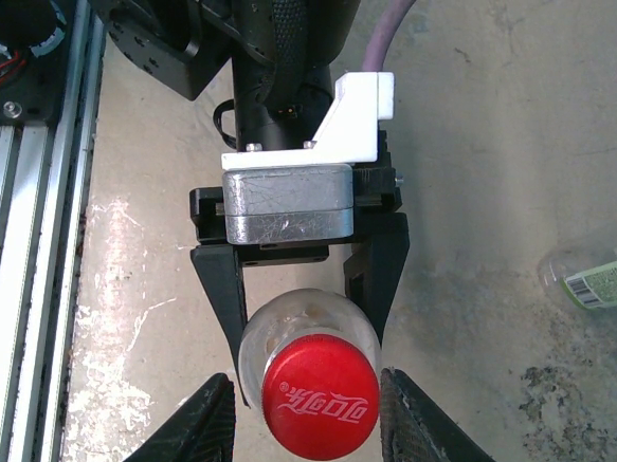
Please state the horizontal and vertical adjustment that aligns the gripper's axis with the bottle at <309, 348>.
=> Correction is 0 mm right and 6 mm up.
Is the red cap left or right of the gripper, and by how much?
=> I'd say 3 mm right.
how far ahead of the gripper tips is the paper-like green-white label along its axis
=> Something like 188 mm.
In the left-right direction, how far is the paper-like green-white label from the fingers?
=> Best guess: 222 mm right.
How far does the hand need to go straight ahead to be even with the bottle at <309, 348>?
=> 9 mm or so.
what depth is the red cap at
=> That's 100 mm.
